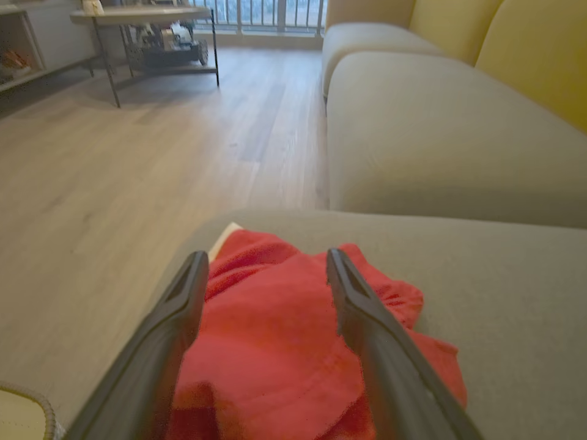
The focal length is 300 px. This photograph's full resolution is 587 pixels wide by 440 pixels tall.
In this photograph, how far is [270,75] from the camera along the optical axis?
7.793 feet

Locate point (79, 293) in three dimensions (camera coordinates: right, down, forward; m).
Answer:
(-0.534, 0.182, 0.687)

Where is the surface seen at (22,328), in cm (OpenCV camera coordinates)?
(-61.6, 24.7, 60.2)

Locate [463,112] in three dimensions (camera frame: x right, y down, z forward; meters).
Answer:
(0.404, -0.257, 0.752)

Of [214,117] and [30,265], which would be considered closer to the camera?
[30,265]

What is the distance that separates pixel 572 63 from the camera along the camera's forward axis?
2.820 feet

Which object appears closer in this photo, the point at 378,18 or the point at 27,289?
the point at 27,289

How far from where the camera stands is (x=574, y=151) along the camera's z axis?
0.627 m

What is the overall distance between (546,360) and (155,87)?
7.747 ft

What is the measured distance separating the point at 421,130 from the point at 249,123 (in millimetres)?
1114

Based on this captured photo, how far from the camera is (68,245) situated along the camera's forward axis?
2.638ft

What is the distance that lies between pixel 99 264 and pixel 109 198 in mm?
328

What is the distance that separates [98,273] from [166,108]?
1274 millimetres

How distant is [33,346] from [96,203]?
0.522 m

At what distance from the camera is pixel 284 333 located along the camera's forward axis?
118 millimetres

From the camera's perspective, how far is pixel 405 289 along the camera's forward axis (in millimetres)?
254

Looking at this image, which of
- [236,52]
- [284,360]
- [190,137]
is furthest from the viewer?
[236,52]

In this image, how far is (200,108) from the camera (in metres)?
1.720

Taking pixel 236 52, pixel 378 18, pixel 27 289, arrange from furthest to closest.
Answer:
pixel 236 52 → pixel 378 18 → pixel 27 289

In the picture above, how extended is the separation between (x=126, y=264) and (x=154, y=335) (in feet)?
2.695

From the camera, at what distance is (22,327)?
602mm

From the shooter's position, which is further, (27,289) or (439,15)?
(439,15)

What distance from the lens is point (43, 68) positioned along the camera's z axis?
66.53 inches
